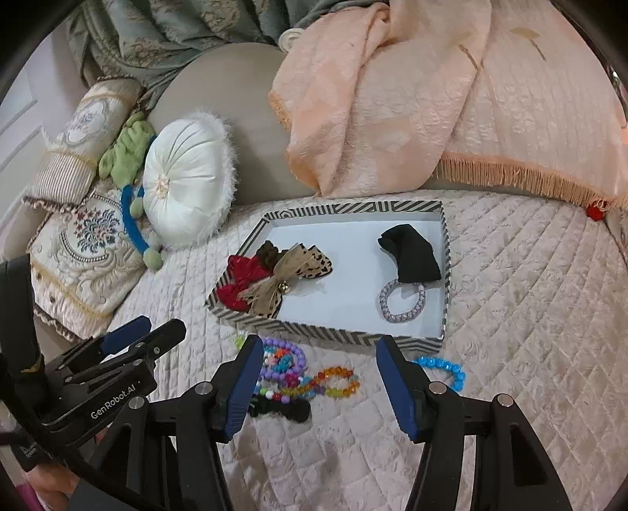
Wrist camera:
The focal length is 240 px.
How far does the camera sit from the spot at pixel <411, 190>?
416 millimeters

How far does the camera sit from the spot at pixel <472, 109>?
253 millimeters

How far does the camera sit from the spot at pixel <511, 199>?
314 millimeters

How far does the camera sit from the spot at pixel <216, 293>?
361 millimeters

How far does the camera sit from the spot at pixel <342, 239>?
386 millimeters

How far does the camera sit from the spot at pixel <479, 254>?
275 millimeters

